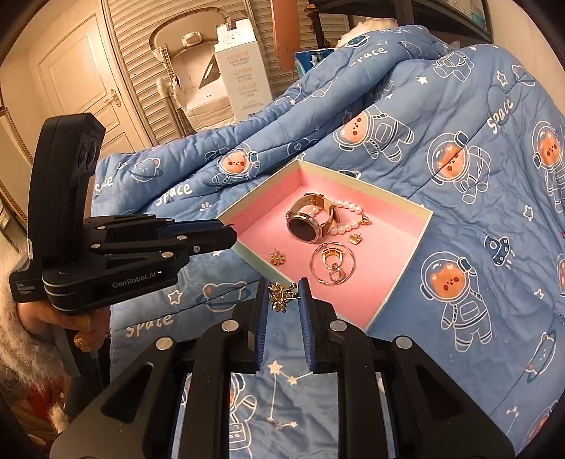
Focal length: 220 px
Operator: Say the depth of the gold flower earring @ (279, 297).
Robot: 118 mm
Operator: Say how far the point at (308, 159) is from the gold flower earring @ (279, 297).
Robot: 257 mm
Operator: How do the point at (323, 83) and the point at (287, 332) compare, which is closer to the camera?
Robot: the point at (287, 332)
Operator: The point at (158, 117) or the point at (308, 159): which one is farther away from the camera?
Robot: the point at (158, 117)
